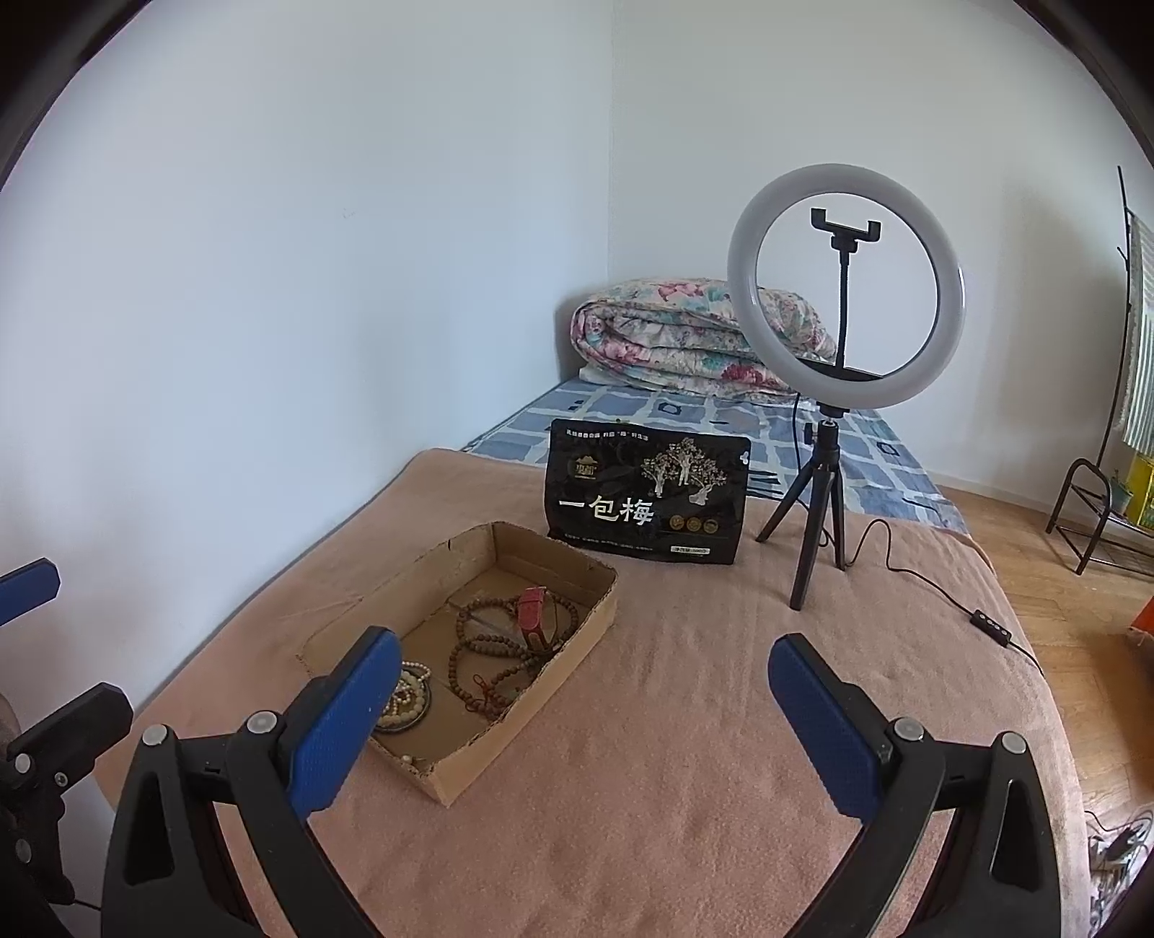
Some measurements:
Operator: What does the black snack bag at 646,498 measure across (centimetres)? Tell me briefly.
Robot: 15.4 cm
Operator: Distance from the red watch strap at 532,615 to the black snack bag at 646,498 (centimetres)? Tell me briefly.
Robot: Just about 21.9 cm.
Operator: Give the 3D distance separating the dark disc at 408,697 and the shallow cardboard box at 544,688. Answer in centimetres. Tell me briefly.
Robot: Best guess: 11.9 cm.
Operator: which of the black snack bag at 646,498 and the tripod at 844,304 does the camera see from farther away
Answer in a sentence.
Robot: The black snack bag is further.
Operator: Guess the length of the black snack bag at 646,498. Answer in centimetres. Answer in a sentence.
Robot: It comes to about 23.7 cm.
